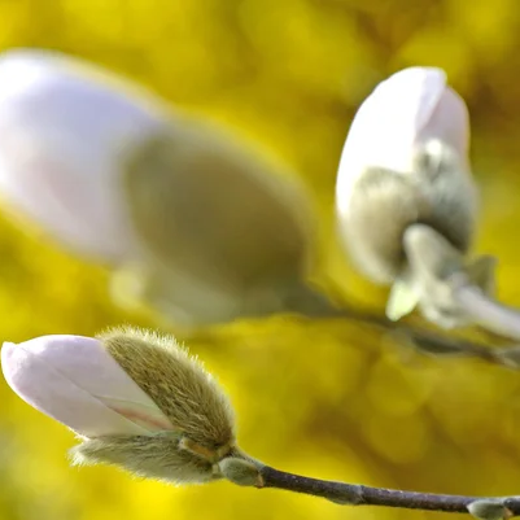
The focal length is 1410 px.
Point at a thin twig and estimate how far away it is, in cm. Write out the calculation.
Location: (375, 493)
Edge pixels: (261, 477), (518, 511)
Apparent size = sqrt((518 - 261)^2 + (511 - 477)^2) = 259 px
Actual size ≈ 3.4 cm
Distance from the camera = focal length * actual size / apparent size = 1410 * 3.4 / 259 = 18.5 cm
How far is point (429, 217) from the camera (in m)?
0.240
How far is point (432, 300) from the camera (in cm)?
23.9
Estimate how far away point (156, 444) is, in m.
0.195
